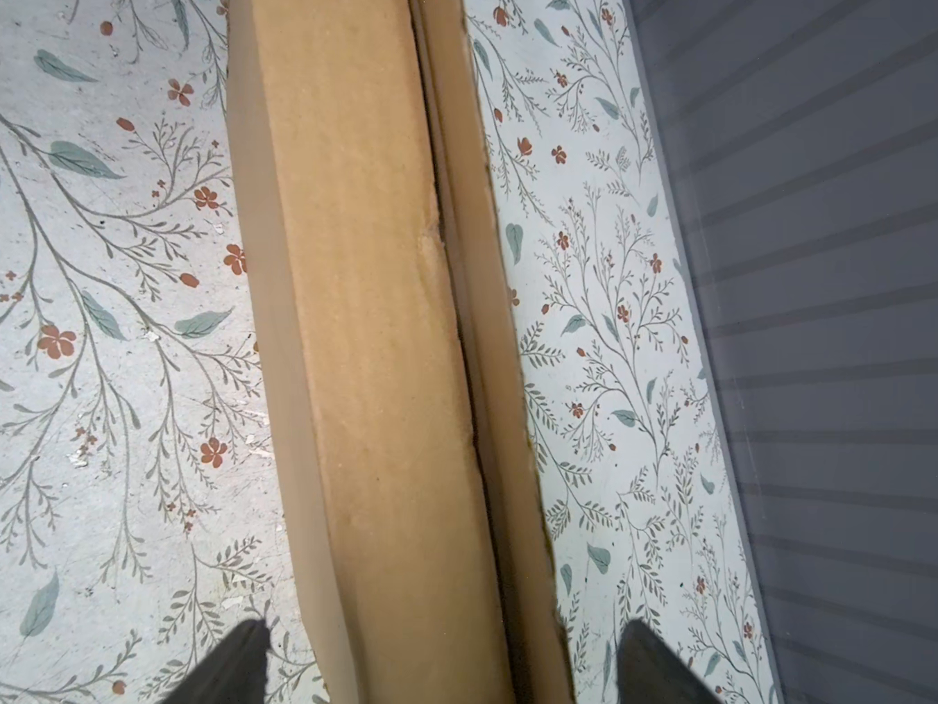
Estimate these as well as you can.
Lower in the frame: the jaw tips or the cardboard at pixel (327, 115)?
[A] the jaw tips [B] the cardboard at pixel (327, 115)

A

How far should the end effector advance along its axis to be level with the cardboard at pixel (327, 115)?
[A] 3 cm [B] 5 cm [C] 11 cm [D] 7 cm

D

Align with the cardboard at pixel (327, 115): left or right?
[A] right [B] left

B

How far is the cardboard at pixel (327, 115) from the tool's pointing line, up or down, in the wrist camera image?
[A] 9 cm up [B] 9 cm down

A

